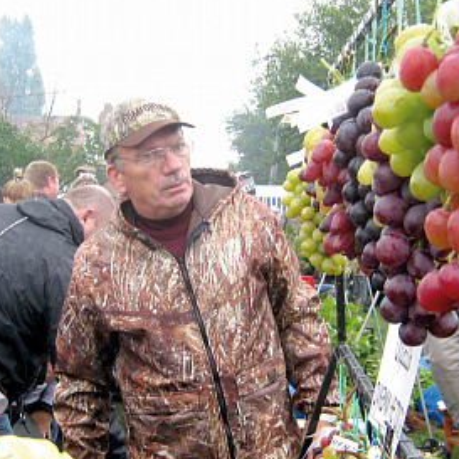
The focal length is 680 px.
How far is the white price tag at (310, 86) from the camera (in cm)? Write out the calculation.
Edge pixels: (298, 75), (323, 92)
True size ~ 7.9 cm
Size in the image = sqrt((323 - 298)**2 + (92 - 75)**2) = 30 px
Depth = focal length * true size / size in the image = 680 * 7.9 / 30 = 179.1 cm
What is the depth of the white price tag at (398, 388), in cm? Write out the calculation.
Edge pixels: (418, 345), (393, 453)
True size ~ 21.9 cm
Size in the image = sqrt((418 - 393)**2 + (453 - 345)**2) = 111 px
Depth = focal length * true size / size in the image = 680 * 21.9 / 111 = 134.2 cm
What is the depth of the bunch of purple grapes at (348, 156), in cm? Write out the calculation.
Edge pixels: (366, 61), (365, 267)
True size ~ 38.6 cm
Size in the image = sqrt((366 - 365)**2 + (267 - 61)**2) = 206 px
Depth = focal length * true size / size in the image = 680 * 38.6 / 206 = 127.4 cm
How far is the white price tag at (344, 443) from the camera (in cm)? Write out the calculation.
Edge pixels: (330, 441), (361, 450)
True size ~ 10.7 cm
Size in the image = sqrt((361 - 330)**2 + (450 - 441)**2) = 32 px
Depth = focal length * true size / size in the image = 680 * 10.7 / 32 = 227.4 cm
